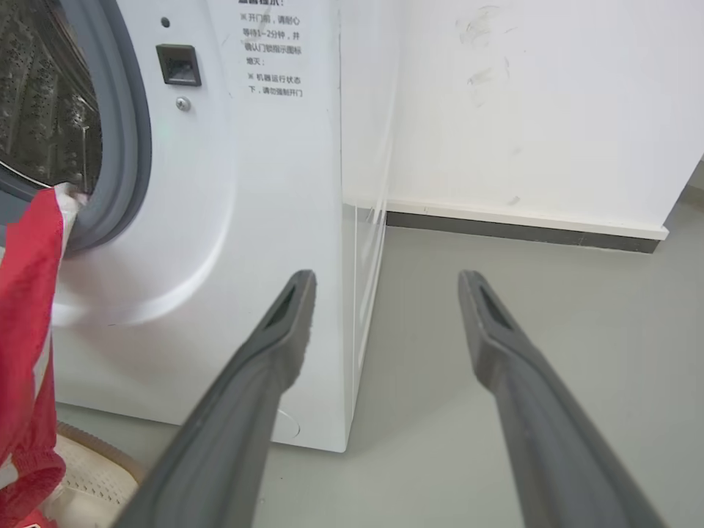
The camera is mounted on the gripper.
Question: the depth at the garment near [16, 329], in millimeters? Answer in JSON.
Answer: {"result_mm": 258}

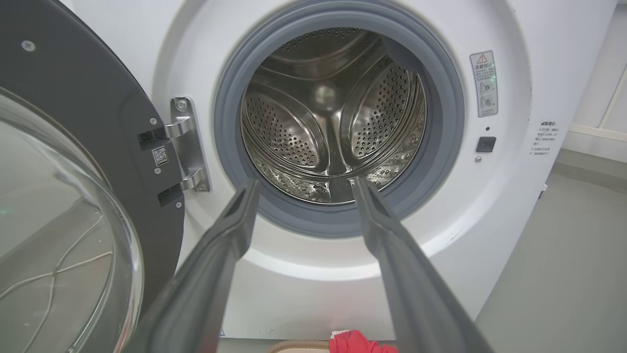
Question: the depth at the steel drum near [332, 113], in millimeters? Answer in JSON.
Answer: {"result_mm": 694}

